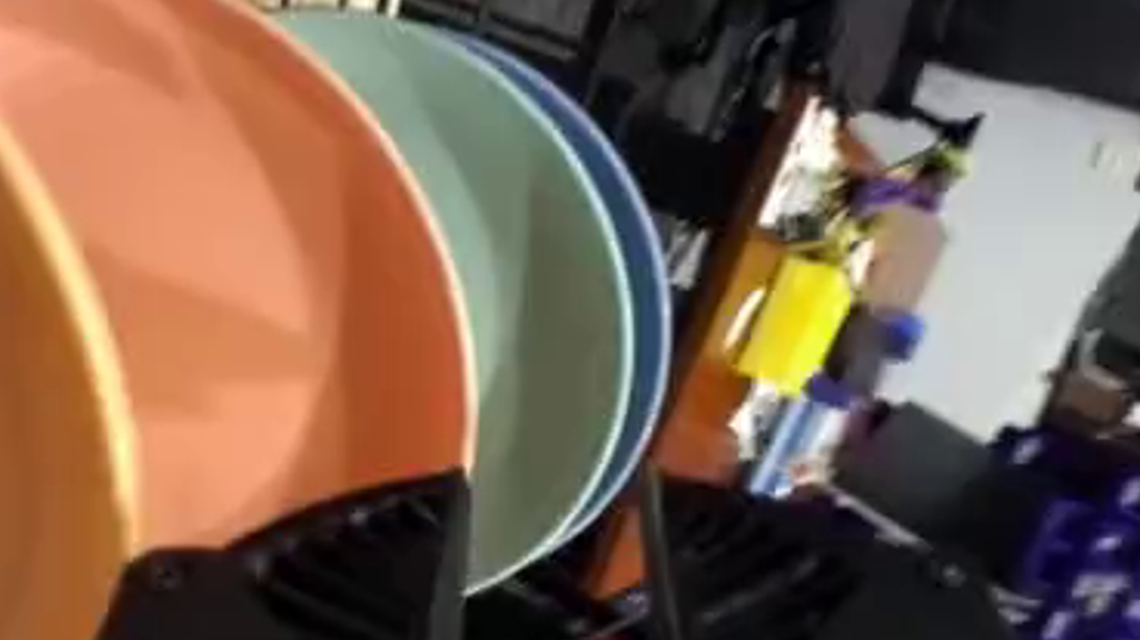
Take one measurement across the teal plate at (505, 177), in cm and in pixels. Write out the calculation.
Actual span ≈ 14.3 cm
Edges: (414, 25), (576, 515)
Span in pixels = √((576 − 414)² + (515 − 25)²) = 516 px
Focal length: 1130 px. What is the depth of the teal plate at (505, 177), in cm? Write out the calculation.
Depth = focal length × actual span ÷ span in pixels = 1130 × 14.3 ÷ 516 = 31.3 cm
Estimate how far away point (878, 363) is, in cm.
312.7
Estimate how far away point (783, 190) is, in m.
1.515
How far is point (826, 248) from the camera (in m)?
1.710
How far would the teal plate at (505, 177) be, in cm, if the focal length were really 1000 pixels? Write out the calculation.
Depth = focal length × actual span ÷ span in pixels = 1000 × 14.3 ÷ 516 = 27.7 cm
